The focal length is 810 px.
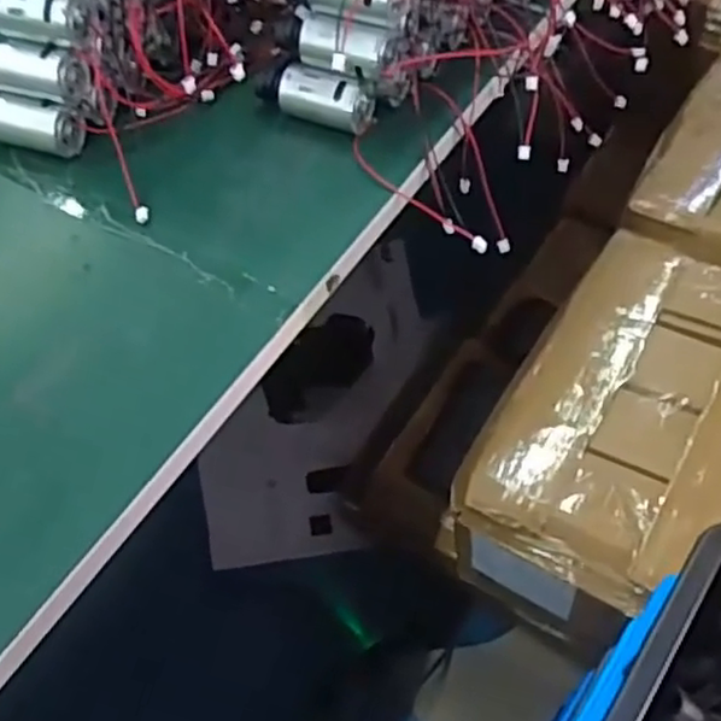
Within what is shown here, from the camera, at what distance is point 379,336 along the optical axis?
1389 mm

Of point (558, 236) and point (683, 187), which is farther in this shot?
point (558, 236)

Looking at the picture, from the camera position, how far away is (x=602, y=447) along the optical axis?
0.71m

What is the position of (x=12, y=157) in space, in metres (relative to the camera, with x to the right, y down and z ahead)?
(-0.248, -0.145, 0.568)

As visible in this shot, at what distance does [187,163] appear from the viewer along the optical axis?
21.08 inches

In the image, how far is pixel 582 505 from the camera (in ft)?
2.20

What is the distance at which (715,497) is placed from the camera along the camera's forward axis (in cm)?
66.5

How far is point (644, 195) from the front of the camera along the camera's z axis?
0.87 metres

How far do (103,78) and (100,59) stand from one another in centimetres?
1.3

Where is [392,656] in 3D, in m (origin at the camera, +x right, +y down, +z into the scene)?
(0.042, 0.396, 1.076)

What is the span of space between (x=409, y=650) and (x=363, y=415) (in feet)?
1.34

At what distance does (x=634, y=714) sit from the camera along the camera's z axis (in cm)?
37.1

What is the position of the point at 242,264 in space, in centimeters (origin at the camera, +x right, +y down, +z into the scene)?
(-7.4, -6.0, 50.3)

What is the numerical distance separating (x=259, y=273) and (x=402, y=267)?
0.97 metres

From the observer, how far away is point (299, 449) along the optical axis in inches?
52.00

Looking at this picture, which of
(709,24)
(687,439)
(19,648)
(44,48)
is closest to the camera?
(19,648)

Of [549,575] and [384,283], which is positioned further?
[384,283]

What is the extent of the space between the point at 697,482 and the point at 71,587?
0.51 meters

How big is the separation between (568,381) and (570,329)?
0.06 m

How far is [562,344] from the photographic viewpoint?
0.77 metres

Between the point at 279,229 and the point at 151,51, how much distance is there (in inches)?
7.24

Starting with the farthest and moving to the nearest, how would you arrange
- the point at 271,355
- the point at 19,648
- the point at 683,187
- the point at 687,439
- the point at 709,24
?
the point at 709,24 > the point at 683,187 > the point at 687,439 > the point at 271,355 > the point at 19,648

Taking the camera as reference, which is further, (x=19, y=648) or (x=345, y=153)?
(x=345, y=153)
